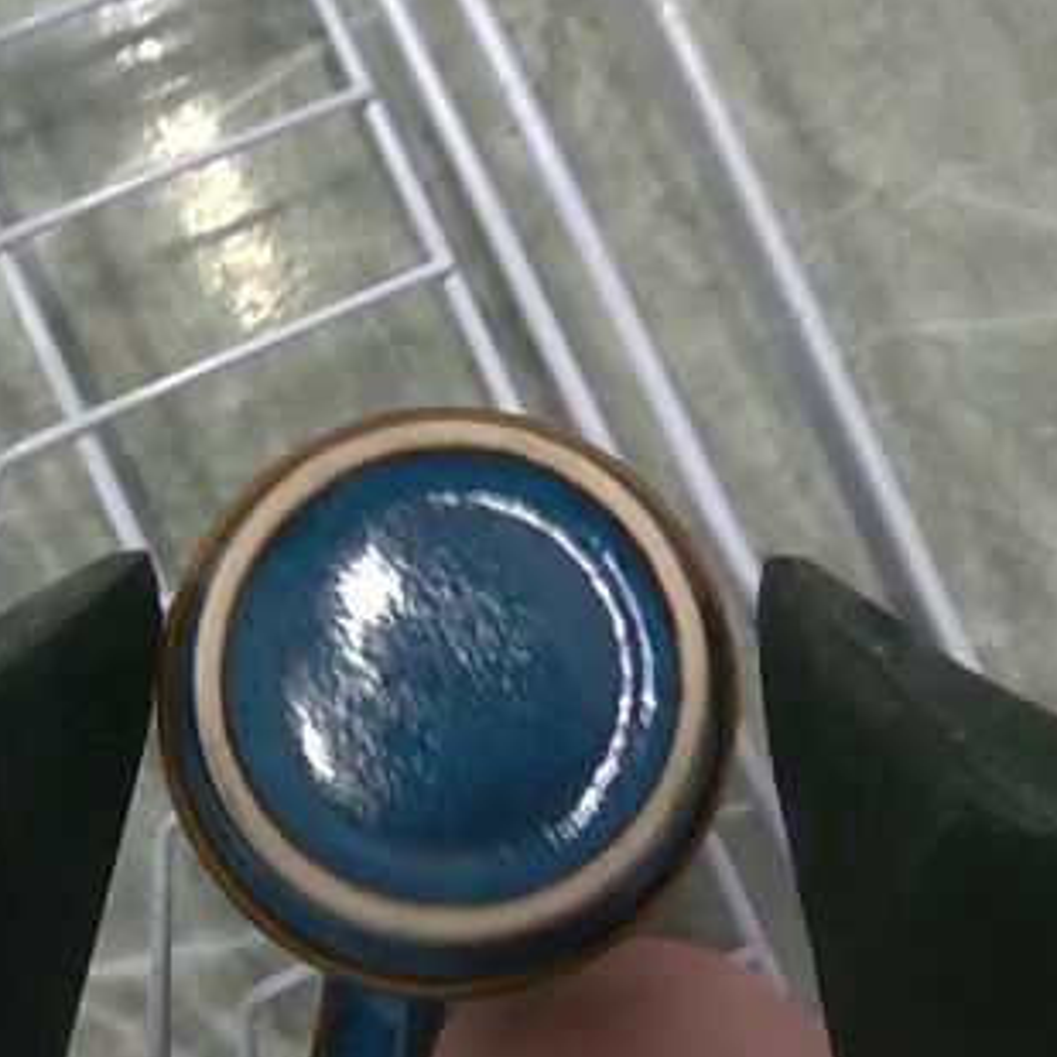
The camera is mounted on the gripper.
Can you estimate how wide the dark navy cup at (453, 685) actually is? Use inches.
approx. 2 inches

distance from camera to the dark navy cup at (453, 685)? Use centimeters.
approx. 13 centimeters

